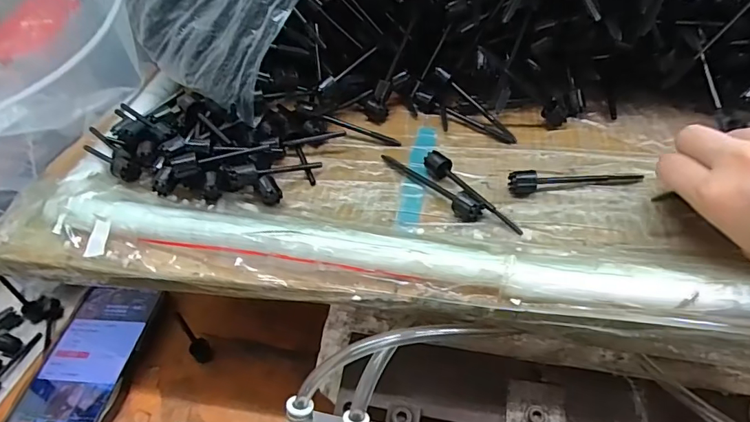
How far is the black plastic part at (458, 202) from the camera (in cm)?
31.6
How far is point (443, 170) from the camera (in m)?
0.300
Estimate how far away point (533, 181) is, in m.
0.306
